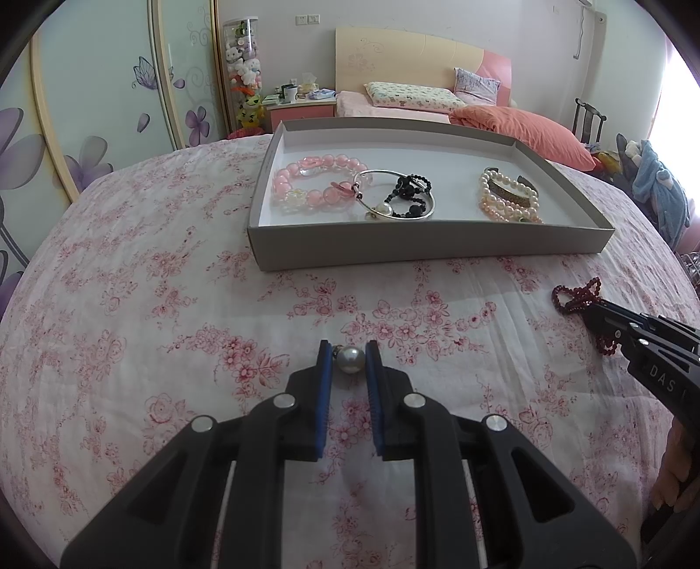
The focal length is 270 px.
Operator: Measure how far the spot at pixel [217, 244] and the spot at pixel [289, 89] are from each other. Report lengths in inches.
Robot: Close to 74.0 inches.
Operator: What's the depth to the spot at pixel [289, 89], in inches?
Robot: Roughly 57.9 inches.
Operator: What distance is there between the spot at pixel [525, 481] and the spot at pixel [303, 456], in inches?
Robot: Around 2.4 inches, point to point.
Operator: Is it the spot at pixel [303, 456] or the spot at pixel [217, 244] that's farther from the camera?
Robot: The spot at pixel [217, 244] is further.
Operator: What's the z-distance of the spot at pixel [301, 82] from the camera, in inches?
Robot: About 62.1 inches.
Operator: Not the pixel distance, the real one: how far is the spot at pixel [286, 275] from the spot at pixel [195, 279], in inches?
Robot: That's roughly 2.5 inches.
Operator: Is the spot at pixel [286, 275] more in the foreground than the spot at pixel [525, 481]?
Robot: no
